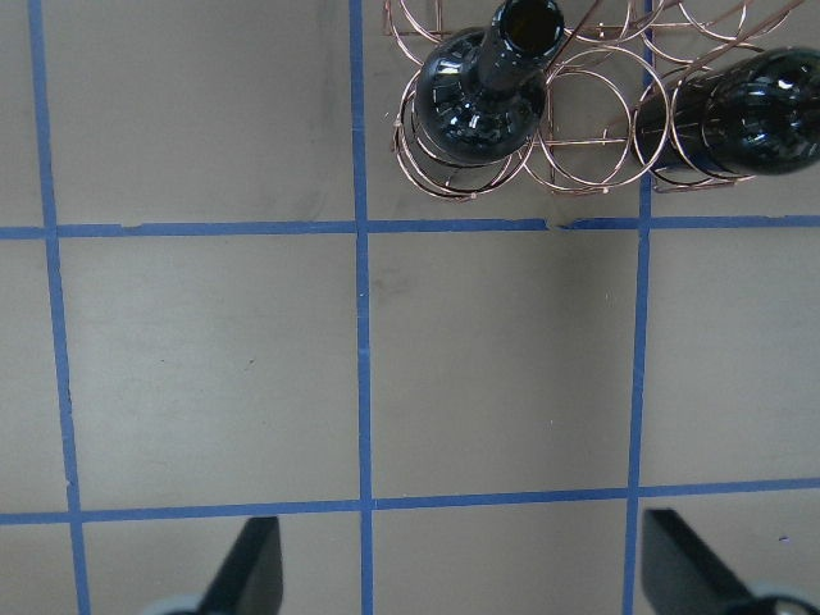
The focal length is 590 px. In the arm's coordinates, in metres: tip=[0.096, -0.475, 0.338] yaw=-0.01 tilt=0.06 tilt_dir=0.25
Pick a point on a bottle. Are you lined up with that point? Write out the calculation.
Bottle: at (479, 86)
Where the gripper would land: (404, 346)
Error right in the image ≈ 0.030 m
Error up in the image ≈ 0.153 m
Image right, in the arm's axes = (cos(yaw), sin(yaw)) = (cos(-0.01), sin(-0.01)) = (1.000, -0.010)
Image up, in the arm's axes = (-sin(yaw), cos(yaw)) = (0.010, 1.000)
Move = error right * image right + error up * image up = 0.030 * (1.000, -0.010) + 0.153 * (0.010, 1.000) = (0.032, 0.153) m
Goal = tip + move = (0.096, -0.475) + (0.032, 0.153) = (0.128, -0.322) m
Length of the move = sqrt(0.032^2 + 0.153^2) = 0.156 m
Lined up (within 0.02 m)? 0.156 >= 0.02, so no
